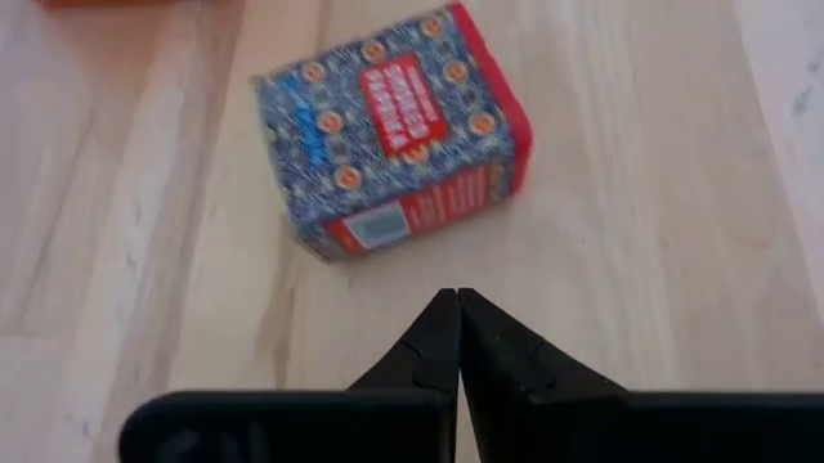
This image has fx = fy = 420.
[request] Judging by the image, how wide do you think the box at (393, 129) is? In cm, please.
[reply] It measures about 8.0cm.
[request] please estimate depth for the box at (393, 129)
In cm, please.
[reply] 13.4cm.
